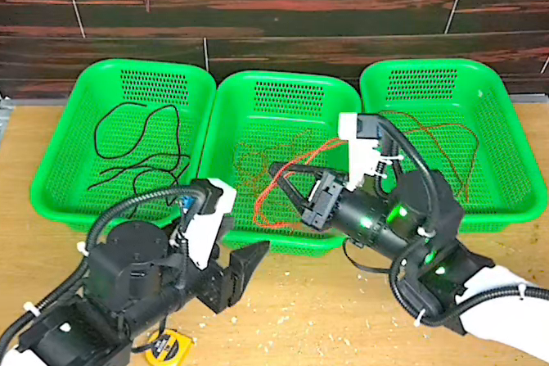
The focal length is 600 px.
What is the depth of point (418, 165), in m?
0.544
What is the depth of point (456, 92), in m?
1.187
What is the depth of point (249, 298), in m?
0.957
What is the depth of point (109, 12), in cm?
106.8
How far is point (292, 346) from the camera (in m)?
0.907
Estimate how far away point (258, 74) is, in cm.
113.4
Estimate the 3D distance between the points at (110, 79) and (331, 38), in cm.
43.3
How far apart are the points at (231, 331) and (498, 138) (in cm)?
59.2
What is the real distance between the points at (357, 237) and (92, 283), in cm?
30.2
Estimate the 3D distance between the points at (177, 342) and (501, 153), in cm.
65.7
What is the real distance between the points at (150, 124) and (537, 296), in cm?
80.1
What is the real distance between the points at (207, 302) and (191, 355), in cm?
26.8
